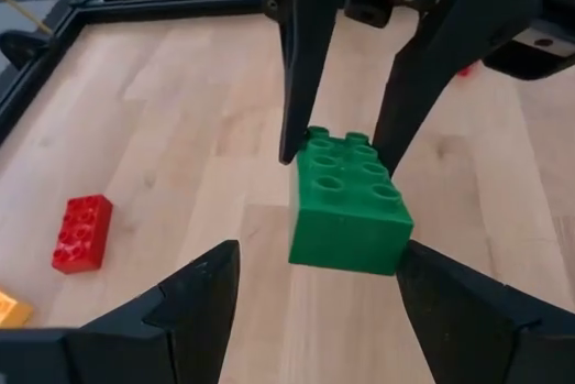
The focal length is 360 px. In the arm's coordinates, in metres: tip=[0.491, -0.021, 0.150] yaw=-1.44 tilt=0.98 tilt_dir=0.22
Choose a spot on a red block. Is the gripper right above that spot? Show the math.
Red block: pixel (77, 256)
Going straight down, the gripper lands at: (317, 262)
Gap right in the image ≈ -0.194 m
Gap up in the image ≈ 0.079 m
Image right, in the arm's axes = (cos(yaw), sin(yaw)) = (cos(-1.44), sin(-1.44)) = (0.130, -0.991)
Image up, in the arm's axes = (-sin(yaw), cos(yaw)) = (0.991, 0.130)
Move = gap right × image right + gap up × image up = -0.194 × (0.130, -0.991) + 0.079 × (0.991, 0.130) = (0.053, 0.203) m
Target = tip + move = (0.491, -0.021) + (0.053, 0.203) = (0.544, 0.182) m
Length of the move = √(0.053² + 0.203²) = 0.210 m
Lined up (within 0.02 m)? 0.210 ≥ 0.02, so no
